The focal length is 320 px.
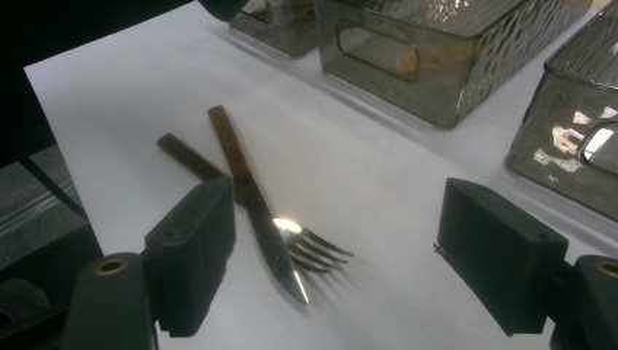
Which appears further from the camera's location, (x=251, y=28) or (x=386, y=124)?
(x=251, y=28)

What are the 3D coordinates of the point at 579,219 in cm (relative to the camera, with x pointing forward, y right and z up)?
(18.7, 16.1, -2.6)

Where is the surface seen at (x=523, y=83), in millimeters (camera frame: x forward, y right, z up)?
(272, 187, 79)

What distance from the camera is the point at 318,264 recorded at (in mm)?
191

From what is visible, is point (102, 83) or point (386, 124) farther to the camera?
point (102, 83)

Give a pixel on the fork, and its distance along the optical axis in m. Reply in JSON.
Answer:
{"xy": [314, 251], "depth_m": 0.197}

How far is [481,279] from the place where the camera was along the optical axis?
8.1cm

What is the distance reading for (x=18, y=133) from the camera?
47.57 inches

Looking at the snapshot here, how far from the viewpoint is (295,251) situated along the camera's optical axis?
198 mm

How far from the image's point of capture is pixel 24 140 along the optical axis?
4.053 ft

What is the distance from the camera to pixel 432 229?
0.644 feet

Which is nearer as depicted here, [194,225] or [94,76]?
[194,225]

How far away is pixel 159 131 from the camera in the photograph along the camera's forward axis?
297mm

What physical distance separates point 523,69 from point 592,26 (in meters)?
0.10

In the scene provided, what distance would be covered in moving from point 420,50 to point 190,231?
207 mm

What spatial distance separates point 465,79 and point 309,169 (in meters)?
0.12

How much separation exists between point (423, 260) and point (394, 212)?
0.04 meters

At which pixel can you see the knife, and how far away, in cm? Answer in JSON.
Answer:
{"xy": [255, 204], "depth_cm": 22.1}

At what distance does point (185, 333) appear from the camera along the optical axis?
0.07 meters
